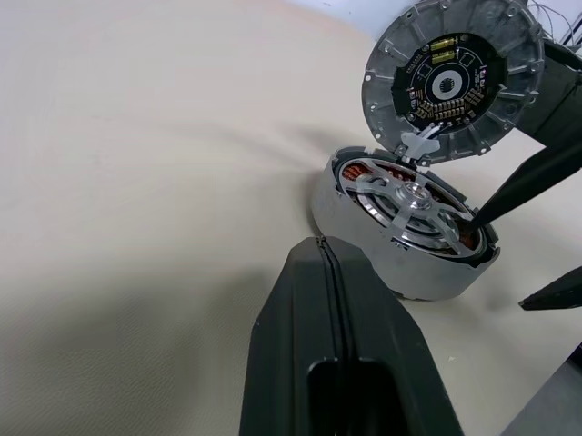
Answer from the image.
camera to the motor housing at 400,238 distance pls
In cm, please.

Around 15.8 cm.

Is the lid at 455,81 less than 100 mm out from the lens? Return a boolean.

False

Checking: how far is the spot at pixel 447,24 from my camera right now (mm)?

Around 166 mm.

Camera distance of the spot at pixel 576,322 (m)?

Around 0.214 m.

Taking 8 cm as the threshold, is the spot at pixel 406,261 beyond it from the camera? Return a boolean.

True

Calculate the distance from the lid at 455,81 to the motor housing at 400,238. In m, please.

Around 0.090 m.

